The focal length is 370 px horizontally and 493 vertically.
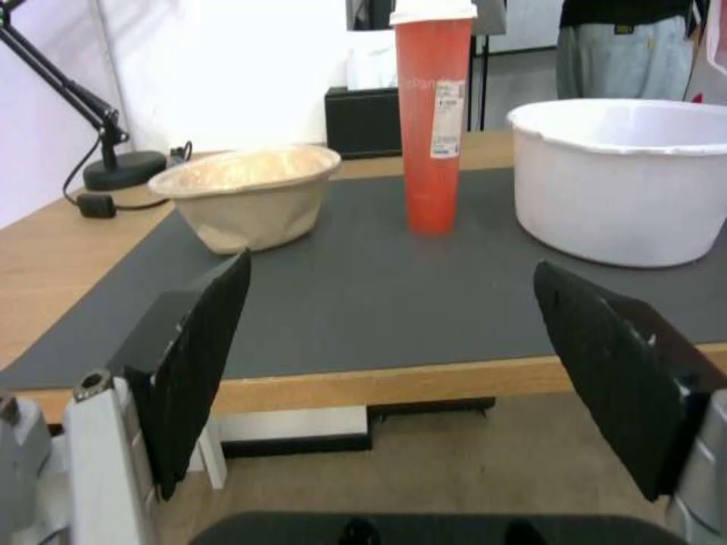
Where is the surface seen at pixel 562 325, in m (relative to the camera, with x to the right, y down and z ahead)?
(0.056, 0.011, 0.105)

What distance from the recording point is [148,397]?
7.7cm

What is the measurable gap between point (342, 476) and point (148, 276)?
894mm

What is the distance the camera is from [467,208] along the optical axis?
48.7 centimetres

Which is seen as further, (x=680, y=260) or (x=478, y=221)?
(x=478, y=221)

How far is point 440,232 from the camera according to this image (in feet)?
1.409

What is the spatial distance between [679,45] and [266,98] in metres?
1.235

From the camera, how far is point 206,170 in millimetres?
455

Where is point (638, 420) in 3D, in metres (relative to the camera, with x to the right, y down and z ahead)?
(0.060, 0.024, 0.081)

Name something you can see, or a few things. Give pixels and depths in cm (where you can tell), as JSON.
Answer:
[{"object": "white lid", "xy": [433, 10]}, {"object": "shallow beige bowl", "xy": [250, 194], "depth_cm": 36.5}]

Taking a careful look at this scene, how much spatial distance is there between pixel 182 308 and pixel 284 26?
836 millimetres

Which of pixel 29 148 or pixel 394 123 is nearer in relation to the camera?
pixel 394 123

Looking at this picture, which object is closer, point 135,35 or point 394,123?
point 394,123

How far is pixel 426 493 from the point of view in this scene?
107.8 cm

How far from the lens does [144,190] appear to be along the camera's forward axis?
0.622 m

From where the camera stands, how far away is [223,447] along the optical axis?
46.58 inches

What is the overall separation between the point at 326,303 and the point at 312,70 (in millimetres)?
623

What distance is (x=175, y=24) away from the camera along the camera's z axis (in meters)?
0.815
